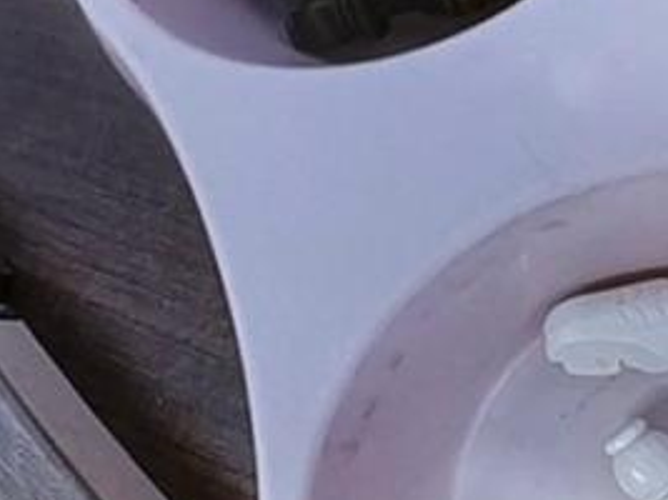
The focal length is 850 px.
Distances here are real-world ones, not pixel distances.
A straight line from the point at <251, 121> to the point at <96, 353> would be 3.7 inches long.
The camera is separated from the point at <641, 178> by 4.6 inches.
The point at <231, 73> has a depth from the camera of 5.5 inches.
